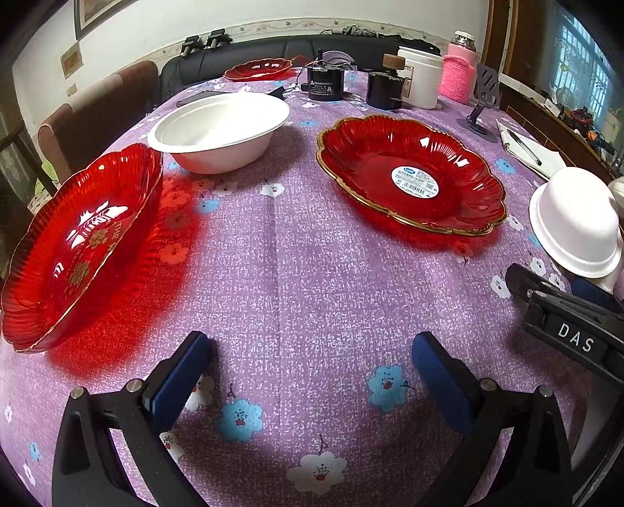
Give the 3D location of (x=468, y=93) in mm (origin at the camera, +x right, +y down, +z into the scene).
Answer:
(353, -382, 349)

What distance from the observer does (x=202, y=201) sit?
0.561 ft

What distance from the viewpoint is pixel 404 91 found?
0.302 meters

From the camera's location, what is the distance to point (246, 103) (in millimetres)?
209

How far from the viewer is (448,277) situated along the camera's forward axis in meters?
0.131

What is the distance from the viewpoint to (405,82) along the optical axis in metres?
0.262

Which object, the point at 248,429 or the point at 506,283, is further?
the point at 506,283

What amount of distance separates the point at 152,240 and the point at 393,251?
6.57 inches

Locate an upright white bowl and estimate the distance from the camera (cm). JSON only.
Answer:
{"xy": [220, 130], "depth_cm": 21.7}

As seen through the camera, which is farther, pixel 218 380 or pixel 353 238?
pixel 353 238

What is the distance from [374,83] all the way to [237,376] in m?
0.380

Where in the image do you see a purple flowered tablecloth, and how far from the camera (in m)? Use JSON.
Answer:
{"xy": [312, 273], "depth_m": 0.134}

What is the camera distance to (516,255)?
141mm

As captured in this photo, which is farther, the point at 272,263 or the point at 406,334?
the point at 272,263

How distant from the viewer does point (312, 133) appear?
0.232m

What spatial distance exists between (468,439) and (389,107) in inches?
14.88

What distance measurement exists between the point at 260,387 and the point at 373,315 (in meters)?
0.066

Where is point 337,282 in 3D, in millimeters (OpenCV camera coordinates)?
(14, 10, 130)

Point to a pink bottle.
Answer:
(456, 72)

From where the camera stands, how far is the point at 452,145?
17.6 cm
